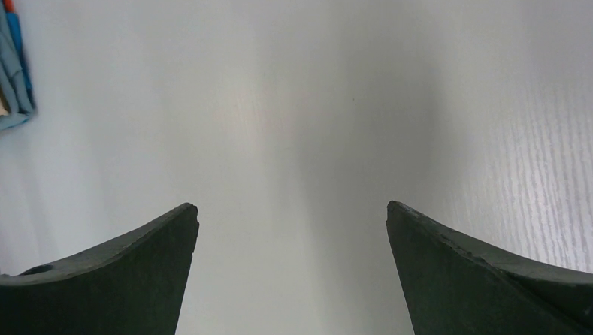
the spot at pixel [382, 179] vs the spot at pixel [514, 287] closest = The spot at pixel [514, 287].
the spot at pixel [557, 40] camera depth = 20.2cm.
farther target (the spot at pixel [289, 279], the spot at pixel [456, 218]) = The spot at pixel [289, 279].
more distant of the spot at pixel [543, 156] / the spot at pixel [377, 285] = The spot at pixel [377, 285].
